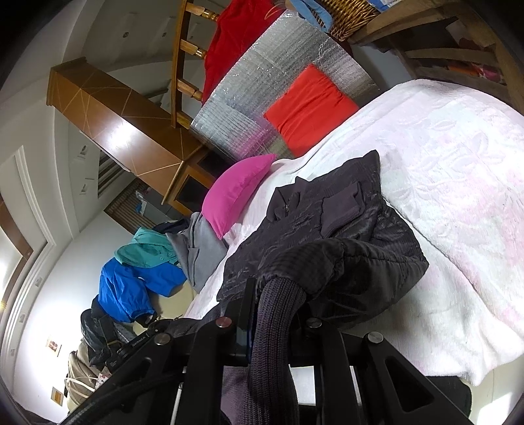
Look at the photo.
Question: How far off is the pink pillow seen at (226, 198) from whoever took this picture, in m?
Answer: 0.762m.

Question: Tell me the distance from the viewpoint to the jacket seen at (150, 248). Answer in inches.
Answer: 38.2in.

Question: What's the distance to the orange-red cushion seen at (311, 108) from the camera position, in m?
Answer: 0.771m.

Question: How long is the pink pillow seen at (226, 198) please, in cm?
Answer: 33.0cm.

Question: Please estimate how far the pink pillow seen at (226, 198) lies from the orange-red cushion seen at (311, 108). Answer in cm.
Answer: 55.9cm.

